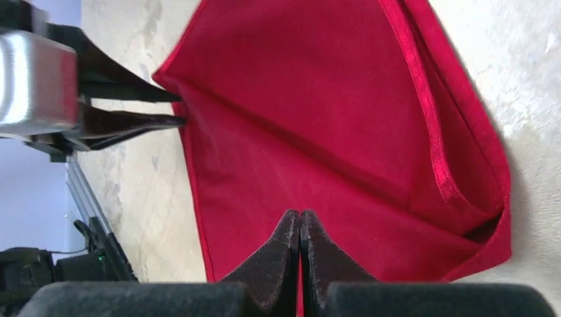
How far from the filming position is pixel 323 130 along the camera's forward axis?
209 millimetres

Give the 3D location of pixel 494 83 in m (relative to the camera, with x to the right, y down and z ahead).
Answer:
(0.082, -0.029, 0.140)

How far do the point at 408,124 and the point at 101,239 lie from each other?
54.3 centimetres

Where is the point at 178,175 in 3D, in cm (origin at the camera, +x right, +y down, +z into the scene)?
(-9.8, 1.7, 36.8)

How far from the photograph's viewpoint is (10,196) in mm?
720

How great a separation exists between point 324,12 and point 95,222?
54.4cm

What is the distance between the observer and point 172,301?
34 mm

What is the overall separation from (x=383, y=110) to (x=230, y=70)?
140 mm

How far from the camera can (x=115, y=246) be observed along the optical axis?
54.7 cm

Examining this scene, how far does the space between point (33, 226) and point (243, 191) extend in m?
0.696

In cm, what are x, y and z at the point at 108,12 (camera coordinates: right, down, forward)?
(-21.8, -18.6, 49.8)

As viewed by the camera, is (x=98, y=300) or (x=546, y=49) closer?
(x=98, y=300)

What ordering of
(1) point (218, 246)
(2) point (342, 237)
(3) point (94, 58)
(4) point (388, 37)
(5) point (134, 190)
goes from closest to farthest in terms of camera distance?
(4) point (388, 37), (2) point (342, 237), (3) point (94, 58), (1) point (218, 246), (5) point (134, 190)

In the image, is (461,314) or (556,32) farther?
(556,32)

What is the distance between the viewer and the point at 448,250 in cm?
14.8

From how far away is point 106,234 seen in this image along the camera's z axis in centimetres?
57.7

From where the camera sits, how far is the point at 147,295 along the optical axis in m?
0.034

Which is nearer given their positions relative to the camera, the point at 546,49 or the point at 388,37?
the point at 546,49

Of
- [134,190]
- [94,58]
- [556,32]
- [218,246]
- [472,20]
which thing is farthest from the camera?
[134,190]

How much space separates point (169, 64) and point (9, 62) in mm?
188

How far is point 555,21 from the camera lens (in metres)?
0.123

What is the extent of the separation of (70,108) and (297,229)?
0.447 ft

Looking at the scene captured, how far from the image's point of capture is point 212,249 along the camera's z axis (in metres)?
0.295
